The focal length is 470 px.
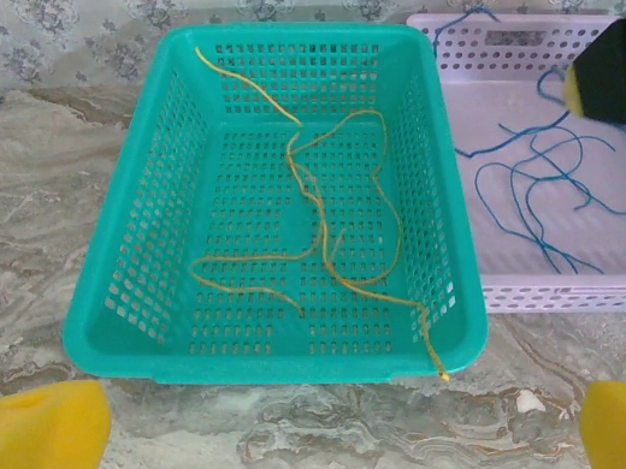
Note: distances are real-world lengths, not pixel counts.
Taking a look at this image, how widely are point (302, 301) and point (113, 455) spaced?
18.2 centimetres

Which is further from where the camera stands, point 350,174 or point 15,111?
point 15,111

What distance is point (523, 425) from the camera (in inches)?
13.81

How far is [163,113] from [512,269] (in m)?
0.341

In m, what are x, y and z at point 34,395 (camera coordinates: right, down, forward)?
(-0.049, 0.029, 0.086)

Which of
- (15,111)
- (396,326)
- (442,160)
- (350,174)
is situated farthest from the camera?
(15,111)

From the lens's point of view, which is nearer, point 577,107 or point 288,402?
point 577,107

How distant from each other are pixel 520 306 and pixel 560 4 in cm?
37.1

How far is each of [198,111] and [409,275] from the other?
279 mm

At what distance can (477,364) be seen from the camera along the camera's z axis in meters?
0.378

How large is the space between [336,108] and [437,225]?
23.2 cm

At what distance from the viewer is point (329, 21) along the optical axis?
1.729 feet

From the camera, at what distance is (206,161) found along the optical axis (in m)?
0.501

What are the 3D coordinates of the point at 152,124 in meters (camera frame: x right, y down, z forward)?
(-0.131, -0.090, 0.392)

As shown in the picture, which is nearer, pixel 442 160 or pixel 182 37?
pixel 442 160

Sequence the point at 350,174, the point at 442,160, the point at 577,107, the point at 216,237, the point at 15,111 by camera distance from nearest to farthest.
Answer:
the point at 577,107 < the point at 442,160 < the point at 216,237 < the point at 350,174 < the point at 15,111

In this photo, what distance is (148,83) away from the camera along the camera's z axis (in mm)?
413

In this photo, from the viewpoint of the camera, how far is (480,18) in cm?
50.7

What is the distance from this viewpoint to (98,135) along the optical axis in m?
0.540

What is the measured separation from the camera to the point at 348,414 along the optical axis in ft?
1.188

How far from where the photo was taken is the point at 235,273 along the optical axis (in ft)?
1.408

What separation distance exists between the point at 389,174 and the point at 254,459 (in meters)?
0.293

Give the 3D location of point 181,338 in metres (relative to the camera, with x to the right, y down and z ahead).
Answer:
(-0.108, 0.086, 0.396)
